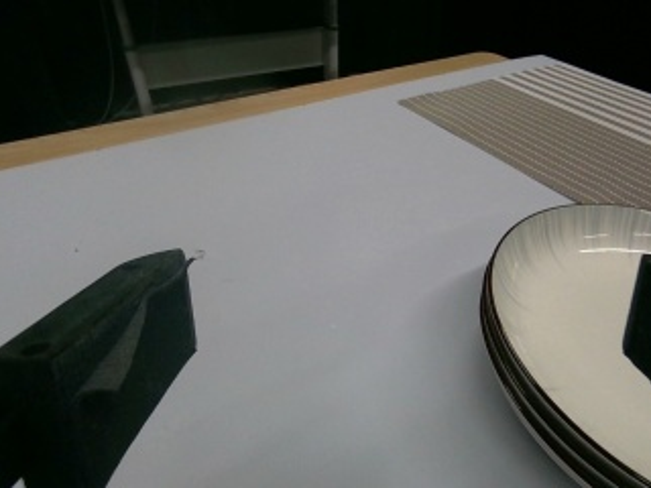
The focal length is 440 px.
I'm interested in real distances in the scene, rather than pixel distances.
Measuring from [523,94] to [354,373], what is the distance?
425 millimetres

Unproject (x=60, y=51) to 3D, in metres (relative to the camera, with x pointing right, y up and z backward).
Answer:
(-0.808, 0.589, -1.410)

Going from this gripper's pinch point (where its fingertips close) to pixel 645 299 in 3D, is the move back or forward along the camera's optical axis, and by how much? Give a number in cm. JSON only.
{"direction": "back", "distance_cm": 3.1}

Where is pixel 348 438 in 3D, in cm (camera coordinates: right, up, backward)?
(1.1, -8.6, -19.4)

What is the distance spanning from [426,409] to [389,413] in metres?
0.02

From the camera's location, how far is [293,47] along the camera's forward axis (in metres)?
1.71

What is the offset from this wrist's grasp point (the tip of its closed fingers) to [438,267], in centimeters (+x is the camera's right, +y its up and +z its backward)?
(5.2, -0.9, -16.7)

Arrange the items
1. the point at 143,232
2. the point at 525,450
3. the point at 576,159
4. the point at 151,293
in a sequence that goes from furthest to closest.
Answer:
the point at 576,159 > the point at 143,232 > the point at 525,450 > the point at 151,293

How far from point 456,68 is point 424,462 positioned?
569mm

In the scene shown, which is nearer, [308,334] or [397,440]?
[397,440]

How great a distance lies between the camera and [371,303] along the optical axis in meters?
0.25

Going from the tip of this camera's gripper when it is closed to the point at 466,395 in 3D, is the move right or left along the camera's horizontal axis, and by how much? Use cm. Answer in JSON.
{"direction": "right", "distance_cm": 4.8}

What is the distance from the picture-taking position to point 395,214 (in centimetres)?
32.1

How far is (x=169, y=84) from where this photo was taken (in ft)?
5.32

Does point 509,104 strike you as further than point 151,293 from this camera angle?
Yes

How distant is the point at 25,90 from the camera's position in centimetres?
140.1

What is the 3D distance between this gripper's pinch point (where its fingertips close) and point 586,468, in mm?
103

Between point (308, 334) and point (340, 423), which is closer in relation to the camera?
point (340, 423)

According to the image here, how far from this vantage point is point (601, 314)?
0.756ft

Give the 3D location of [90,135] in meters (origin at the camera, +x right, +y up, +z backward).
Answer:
(-0.229, 0.107, -0.449)

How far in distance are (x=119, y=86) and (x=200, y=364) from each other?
5.171ft

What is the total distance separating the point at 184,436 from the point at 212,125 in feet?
1.10

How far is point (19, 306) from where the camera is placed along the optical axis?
25.5 cm

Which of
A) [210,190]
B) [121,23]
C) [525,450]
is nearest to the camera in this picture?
[525,450]

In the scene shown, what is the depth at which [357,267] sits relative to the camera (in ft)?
0.91

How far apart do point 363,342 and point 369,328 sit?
10 mm

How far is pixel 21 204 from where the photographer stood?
13.10 inches
